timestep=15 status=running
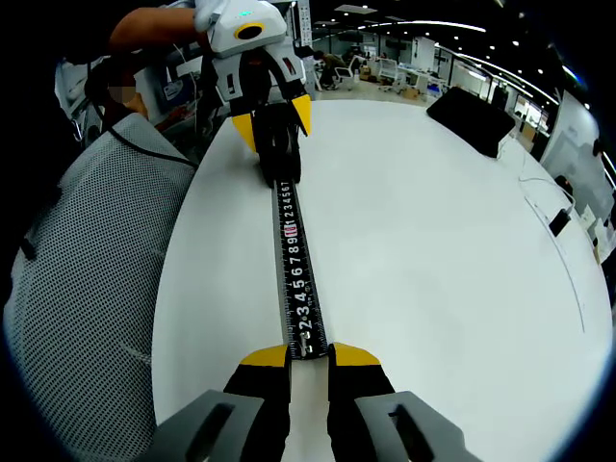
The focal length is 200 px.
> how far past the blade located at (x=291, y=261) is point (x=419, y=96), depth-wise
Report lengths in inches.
By about 100.9 inches.
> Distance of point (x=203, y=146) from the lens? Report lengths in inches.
It's roughly 45.3 inches from the lens.
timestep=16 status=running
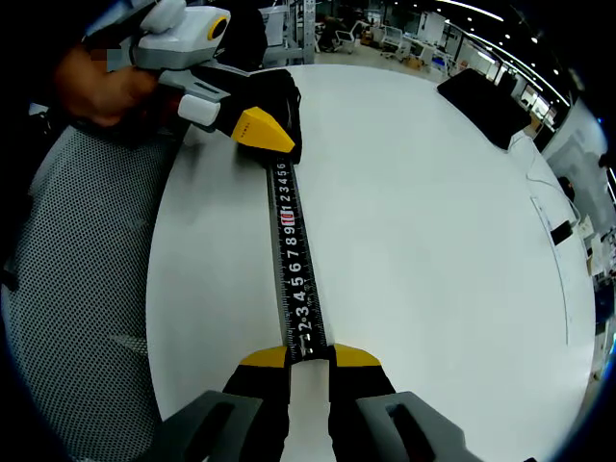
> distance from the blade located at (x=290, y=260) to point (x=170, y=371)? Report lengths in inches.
Roughly 5.5 inches.
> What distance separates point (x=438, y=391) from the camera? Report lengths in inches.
The depth is 4.2 inches.
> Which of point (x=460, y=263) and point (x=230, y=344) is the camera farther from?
That's point (x=460, y=263).
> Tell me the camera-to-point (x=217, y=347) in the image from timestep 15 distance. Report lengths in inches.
Point (x=217, y=347) in the image from timestep 15 sits about 5.0 inches away.
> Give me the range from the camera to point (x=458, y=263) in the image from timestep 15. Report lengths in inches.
6.1 inches from the camera.
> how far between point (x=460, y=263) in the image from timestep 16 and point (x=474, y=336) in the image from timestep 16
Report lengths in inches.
Around 2.8 inches.
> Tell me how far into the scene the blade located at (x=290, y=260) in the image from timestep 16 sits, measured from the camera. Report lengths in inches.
Close to 5.1 inches.
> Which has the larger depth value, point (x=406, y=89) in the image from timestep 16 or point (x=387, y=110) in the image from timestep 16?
Point (x=406, y=89) in the image from timestep 16 is further.
